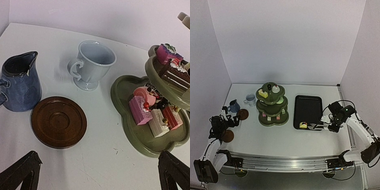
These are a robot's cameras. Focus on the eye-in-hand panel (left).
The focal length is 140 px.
the pale mug @ column 91, row 64 real-world length ... 4.6 in
farther from camera (the dark green three-tier stand @ column 141, row 137 vs the dark blue mug @ column 15, row 82) ... the dark green three-tier stand
sensor-to-pale mug @ column 91, row 64 distance ... 10.7 in
